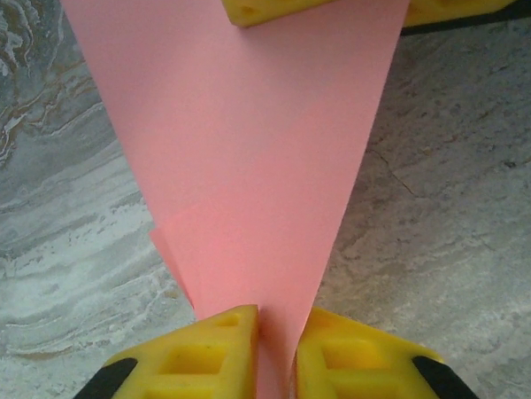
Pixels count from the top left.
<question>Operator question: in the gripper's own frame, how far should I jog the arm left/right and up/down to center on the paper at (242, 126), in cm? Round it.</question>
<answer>The gripper should go 1 cm left and 4 cm up.</answer>
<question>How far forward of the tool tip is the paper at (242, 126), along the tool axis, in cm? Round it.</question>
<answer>The paper at (242, 126) is 4 cm ahead.</answer>
